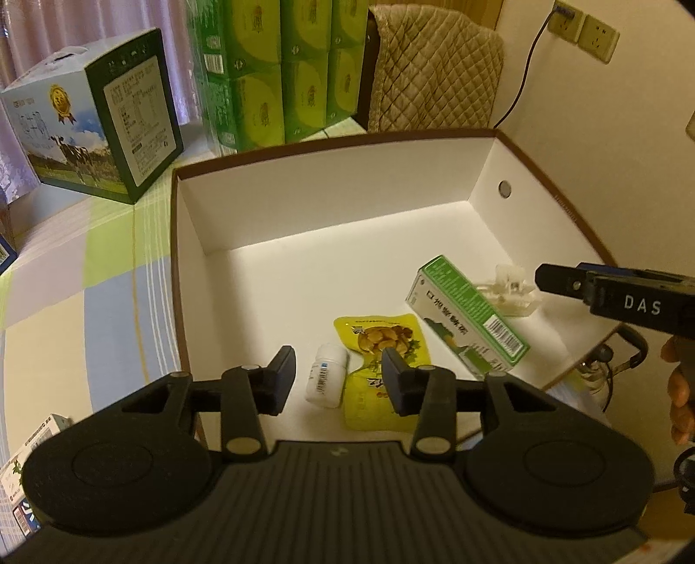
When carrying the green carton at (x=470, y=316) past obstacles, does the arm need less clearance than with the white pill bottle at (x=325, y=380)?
No.
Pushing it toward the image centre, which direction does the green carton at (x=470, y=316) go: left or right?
Left.
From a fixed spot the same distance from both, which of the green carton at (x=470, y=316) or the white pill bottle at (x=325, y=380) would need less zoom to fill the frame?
The green carton.
